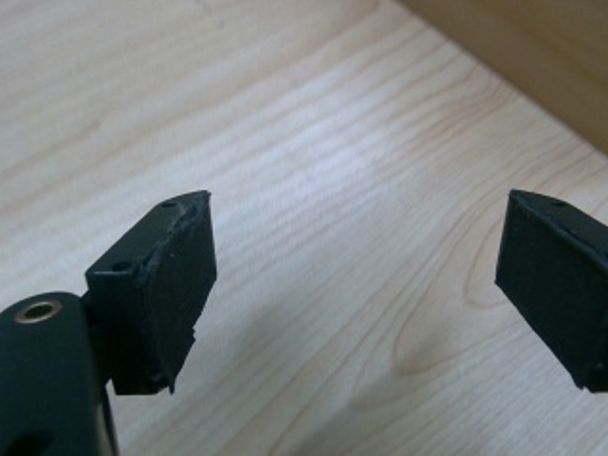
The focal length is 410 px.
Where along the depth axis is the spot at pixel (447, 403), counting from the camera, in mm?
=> It's roughly 107 millimeters from the lens.
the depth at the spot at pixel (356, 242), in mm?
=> 128 millimeters, roughly.
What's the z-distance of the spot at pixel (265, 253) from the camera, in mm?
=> 127 millimeters from the camera.
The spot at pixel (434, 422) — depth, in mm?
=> It's 105 millimeters away.
